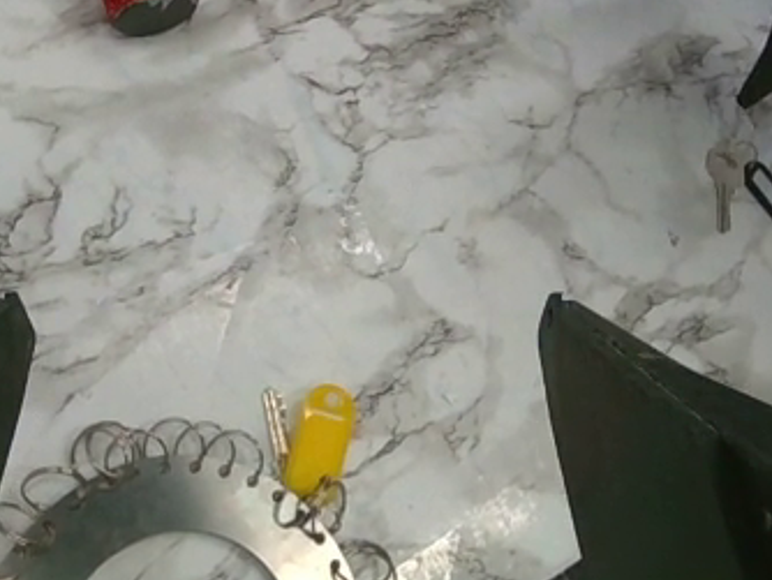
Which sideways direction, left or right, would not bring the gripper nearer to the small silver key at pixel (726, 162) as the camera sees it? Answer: left
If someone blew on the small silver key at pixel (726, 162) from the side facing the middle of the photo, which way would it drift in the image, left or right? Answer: right
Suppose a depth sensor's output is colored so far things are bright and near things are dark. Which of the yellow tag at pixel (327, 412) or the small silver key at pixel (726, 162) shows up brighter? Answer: the small silver key
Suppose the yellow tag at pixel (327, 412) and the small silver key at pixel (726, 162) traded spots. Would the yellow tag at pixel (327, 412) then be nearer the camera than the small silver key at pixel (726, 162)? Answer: no
